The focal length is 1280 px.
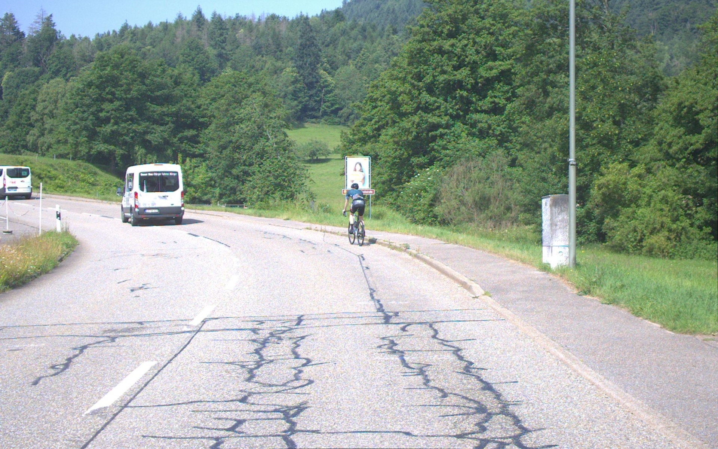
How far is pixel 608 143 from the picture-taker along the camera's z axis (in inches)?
2766

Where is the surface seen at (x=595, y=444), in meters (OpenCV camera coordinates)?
(1.42, 1.33, 7.63)

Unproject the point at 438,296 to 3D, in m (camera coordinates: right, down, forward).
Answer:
(1.14, 1.06, 17.82)

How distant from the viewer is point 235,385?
1023cm

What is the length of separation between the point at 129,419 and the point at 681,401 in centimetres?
379

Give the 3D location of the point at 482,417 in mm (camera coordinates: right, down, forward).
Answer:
(840, 1306, 8537)

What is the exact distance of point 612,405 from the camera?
353 inches

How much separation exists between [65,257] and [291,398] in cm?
1955

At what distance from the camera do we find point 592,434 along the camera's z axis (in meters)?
7.96

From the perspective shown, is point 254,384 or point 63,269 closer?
point 254,384

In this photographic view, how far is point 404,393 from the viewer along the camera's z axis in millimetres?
9572

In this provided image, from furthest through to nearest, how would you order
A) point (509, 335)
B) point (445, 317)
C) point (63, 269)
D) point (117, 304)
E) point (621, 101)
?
point (621, 101)
point (63, 269)
point (117, 304)
point (445, 317)
point (509, 335)

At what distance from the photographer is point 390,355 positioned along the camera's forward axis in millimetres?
11861

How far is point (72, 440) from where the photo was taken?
8035mm

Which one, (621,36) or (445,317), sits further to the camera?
(621,36)

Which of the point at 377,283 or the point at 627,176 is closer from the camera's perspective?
the point at 377,283

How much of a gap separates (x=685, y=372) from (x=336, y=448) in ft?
12.6

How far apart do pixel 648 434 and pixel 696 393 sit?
1.47m

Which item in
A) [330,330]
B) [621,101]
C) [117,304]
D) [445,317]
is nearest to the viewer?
[330,330]

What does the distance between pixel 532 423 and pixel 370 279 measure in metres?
13.2

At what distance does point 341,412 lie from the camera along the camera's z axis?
8.86 metres

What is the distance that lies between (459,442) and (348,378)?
282 cm

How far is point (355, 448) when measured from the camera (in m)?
7.61
